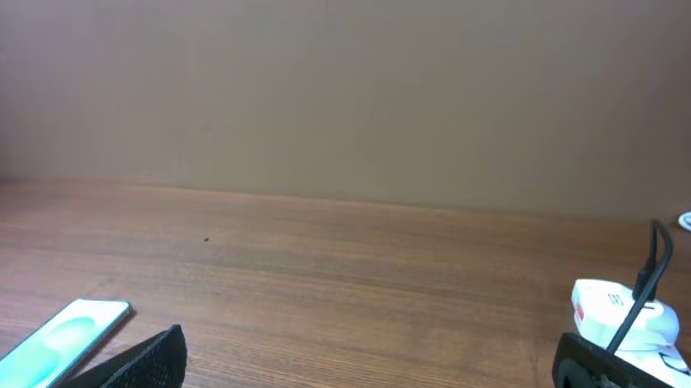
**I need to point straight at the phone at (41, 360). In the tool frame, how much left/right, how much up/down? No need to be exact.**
Move 29 cm left and 19 cm down.

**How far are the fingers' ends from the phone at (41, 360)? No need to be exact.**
Distance from the fingertips to the phone at (41, 360): 39 cm.

